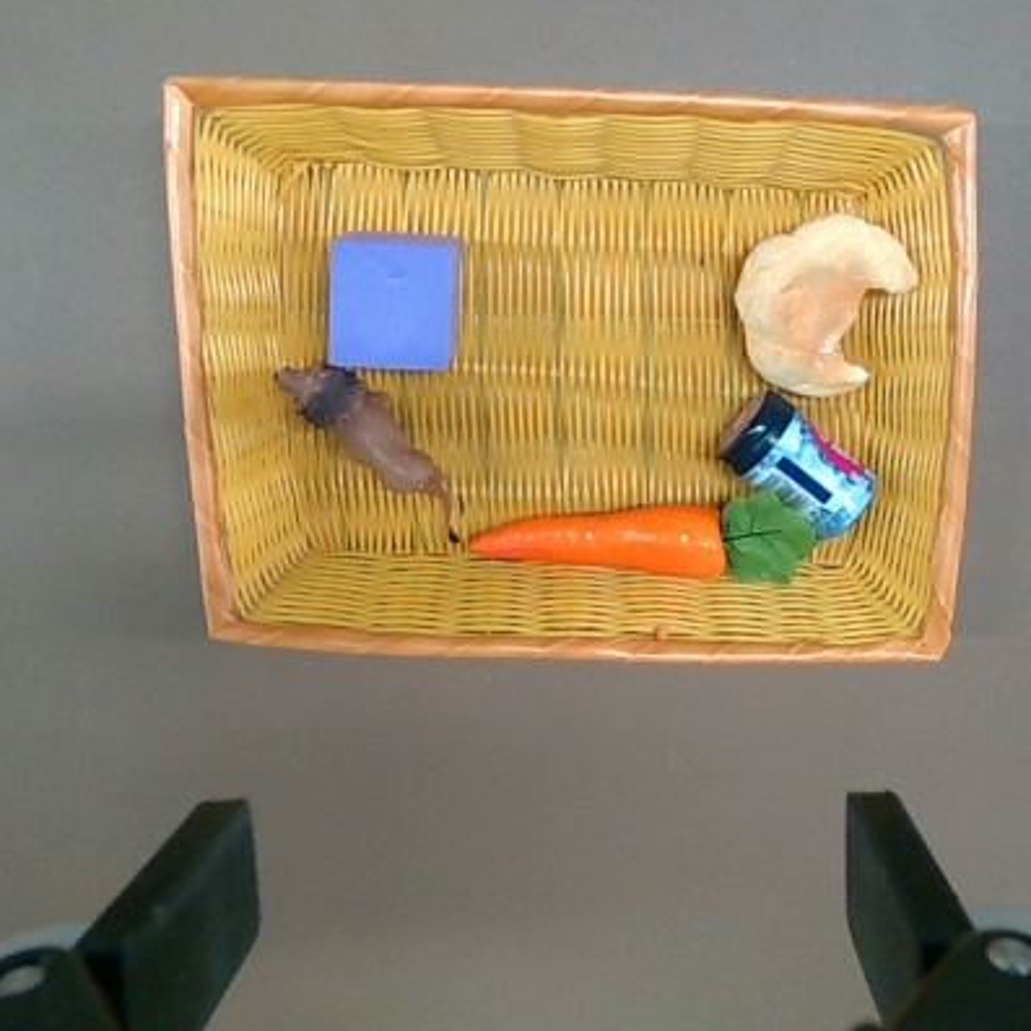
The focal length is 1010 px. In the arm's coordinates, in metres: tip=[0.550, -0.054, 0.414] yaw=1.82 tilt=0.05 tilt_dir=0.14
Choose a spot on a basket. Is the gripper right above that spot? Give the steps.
Basket: pixel (606, 211)
Spot straight below the gripper: (598, 430)
Offset right in the picture ≈ 0.007 m
Offset up in the picture ≈ 0.119 m
Picture right, in the arm's axes = (cos(yaw), sin(yaw)) = (cos(1.82), sin(1.82)) = (-0.247, 0.969)
Picture up, in the arm's axes = (-sin(yaw), cos(yaw)) = (-0.969, -0.247)
Move = offset right * picture right + offset up * picture up = 0.007 * (-0.247, 0.969) + 0.119 * (-0.969, -0.247) = (-0.117, -0.023) m
Target = tip + move = (0.550, -0.054) + (-0.117, -0.023) = (0.433, -0.077) m
Length of the move = sqrt((-0.117)^2 + (-0.023)^2) = 0.119 m
Lined up (within 0.02 m)? 0.119 >= 0.02, so no
